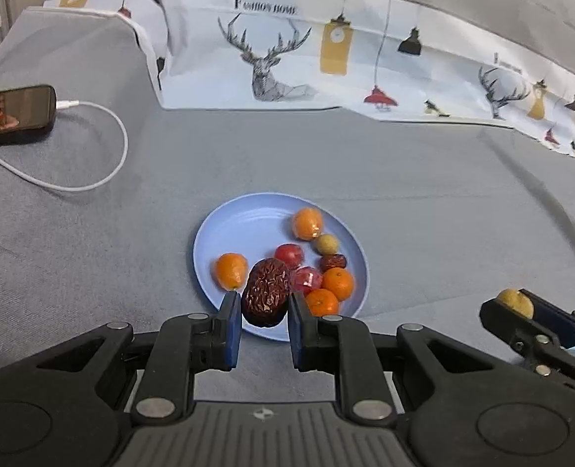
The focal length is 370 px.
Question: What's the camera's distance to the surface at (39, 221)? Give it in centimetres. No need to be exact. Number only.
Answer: 23

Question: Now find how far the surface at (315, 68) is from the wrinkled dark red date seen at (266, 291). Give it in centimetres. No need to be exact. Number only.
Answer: 65

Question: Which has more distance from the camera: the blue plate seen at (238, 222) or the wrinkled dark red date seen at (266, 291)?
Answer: blue plate

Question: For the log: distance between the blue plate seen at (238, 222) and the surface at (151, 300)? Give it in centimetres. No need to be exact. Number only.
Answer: 15

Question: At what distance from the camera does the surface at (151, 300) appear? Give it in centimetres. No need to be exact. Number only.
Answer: 32

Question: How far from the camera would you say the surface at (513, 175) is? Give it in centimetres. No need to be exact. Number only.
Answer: 66

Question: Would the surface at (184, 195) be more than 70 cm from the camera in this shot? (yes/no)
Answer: no

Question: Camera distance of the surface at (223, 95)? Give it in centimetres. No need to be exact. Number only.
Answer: 61

